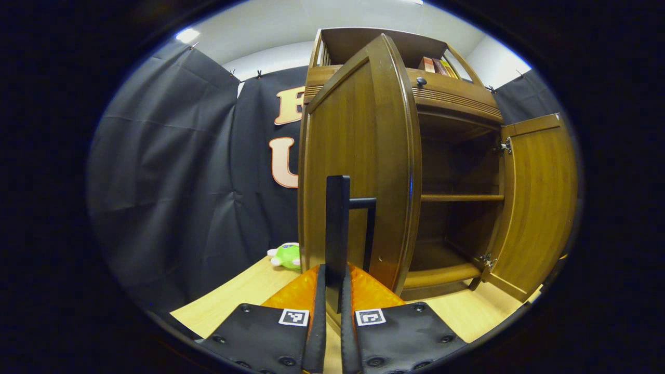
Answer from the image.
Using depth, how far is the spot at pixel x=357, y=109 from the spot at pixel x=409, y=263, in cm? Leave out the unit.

17.1

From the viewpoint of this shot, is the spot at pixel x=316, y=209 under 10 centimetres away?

no

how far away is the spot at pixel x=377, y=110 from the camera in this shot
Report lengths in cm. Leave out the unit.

13.0

